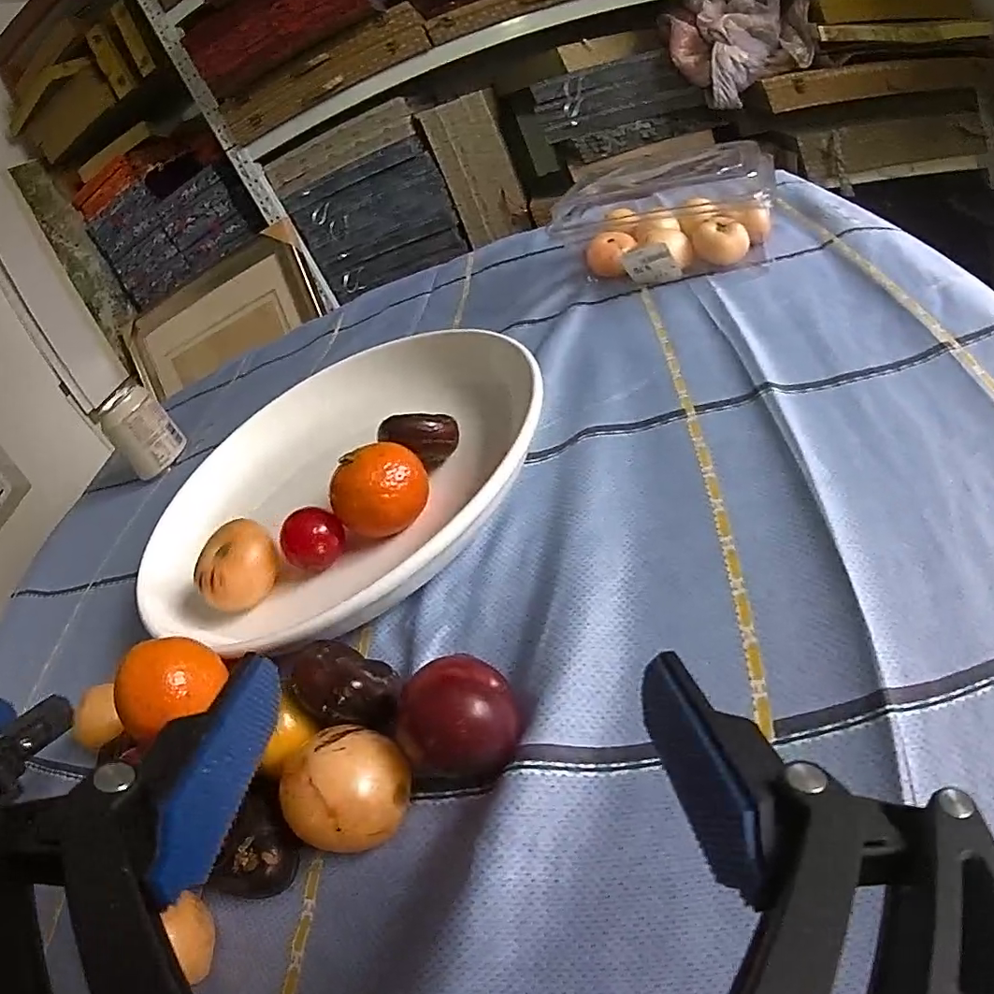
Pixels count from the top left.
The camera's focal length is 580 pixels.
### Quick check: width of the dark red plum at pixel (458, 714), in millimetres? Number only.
39

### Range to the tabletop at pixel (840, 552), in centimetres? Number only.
17.1

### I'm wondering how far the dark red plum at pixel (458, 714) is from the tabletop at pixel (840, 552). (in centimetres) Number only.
14.3

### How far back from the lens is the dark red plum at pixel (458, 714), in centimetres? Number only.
16.1

